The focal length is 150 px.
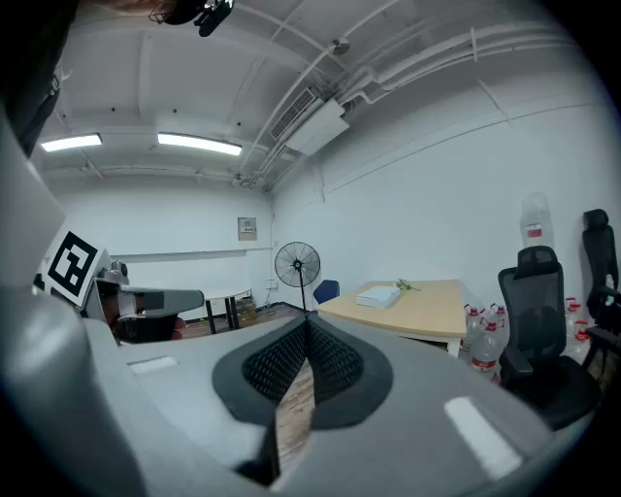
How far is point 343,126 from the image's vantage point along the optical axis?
1802 millimetres

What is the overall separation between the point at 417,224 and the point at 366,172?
1.019 m

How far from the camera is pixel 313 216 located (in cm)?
276.3

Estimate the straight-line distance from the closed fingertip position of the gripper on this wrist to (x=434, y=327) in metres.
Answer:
0.909

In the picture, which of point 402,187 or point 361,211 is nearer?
point 402,187

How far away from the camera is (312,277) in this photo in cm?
271.1

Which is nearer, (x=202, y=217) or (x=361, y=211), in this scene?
(x=361, y=211)

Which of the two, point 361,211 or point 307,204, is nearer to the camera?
point 361,211

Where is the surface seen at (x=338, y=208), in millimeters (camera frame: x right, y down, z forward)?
(487, -602, 2327)

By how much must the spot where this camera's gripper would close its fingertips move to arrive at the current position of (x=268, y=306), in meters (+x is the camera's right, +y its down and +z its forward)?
(-1.059, 1.583, 3.606)

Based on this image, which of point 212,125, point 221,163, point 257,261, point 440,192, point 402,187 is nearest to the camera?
point 440,192

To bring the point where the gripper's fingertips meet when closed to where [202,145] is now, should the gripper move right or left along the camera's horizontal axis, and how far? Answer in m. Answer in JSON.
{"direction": "left", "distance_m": 1.545}

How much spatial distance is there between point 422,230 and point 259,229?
11.438 ft

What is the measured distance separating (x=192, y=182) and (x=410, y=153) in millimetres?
4218

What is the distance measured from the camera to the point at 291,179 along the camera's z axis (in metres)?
3.256

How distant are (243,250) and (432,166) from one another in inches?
153.50

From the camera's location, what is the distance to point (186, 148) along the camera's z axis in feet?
6.904

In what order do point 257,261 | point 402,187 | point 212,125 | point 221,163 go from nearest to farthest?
point 402,187 < point 212,125 < point 221,163 < point 257,261

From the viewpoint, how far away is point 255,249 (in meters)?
3.679

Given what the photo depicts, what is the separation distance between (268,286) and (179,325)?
12.643 ft

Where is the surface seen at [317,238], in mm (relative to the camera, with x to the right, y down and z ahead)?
(178, -128, 2712)

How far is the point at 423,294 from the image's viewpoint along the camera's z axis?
1060 mm

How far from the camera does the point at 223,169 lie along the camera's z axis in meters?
2.880

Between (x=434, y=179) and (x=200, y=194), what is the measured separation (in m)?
4.285

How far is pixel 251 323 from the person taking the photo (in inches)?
108.89

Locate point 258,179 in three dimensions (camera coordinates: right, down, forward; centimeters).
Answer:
(-123.2, -164.7, 339.3)

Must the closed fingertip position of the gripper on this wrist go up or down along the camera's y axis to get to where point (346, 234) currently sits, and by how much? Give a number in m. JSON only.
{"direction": "up", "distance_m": 0.220}
